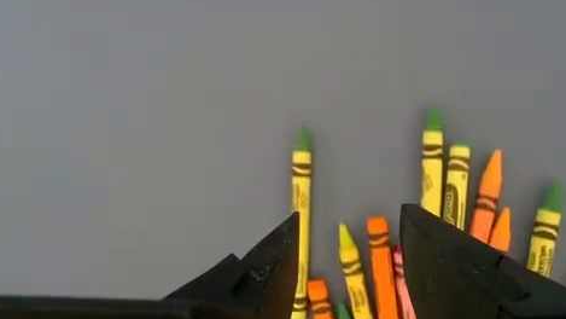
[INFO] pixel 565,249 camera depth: 6.2 in
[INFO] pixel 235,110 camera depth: 7.8 in
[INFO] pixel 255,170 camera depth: 7.6 in
